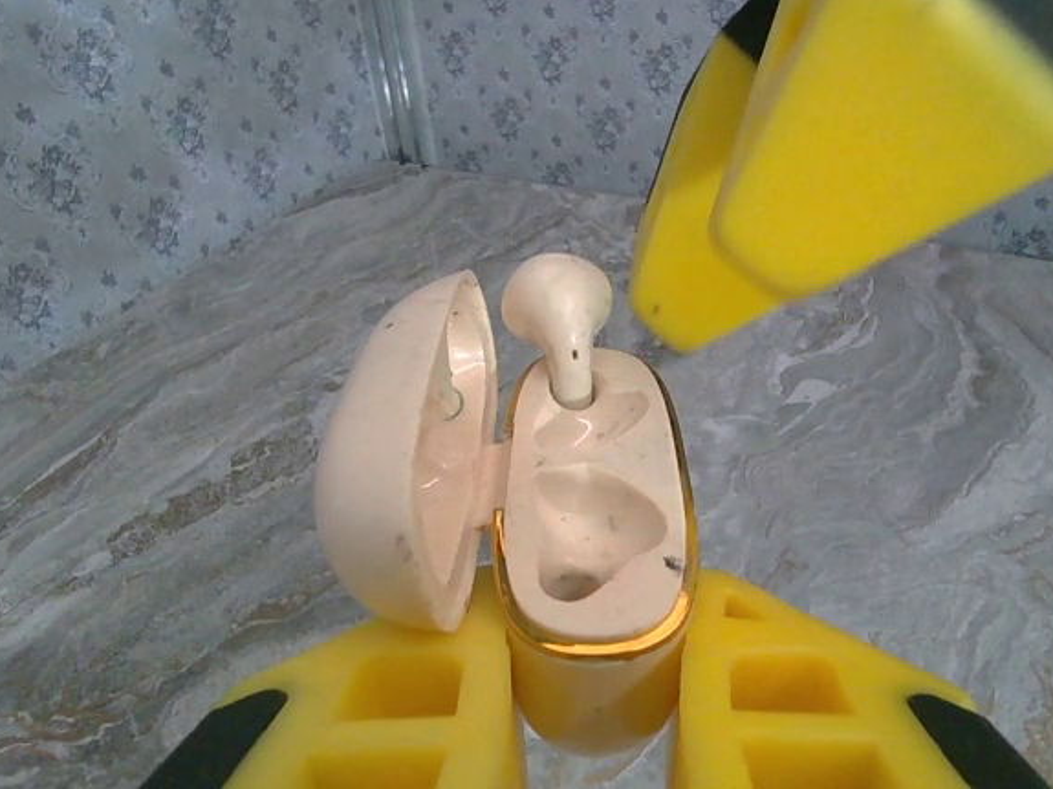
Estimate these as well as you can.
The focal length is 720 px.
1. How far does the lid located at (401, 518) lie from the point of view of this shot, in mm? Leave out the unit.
66
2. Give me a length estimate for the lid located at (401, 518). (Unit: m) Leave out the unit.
0.036
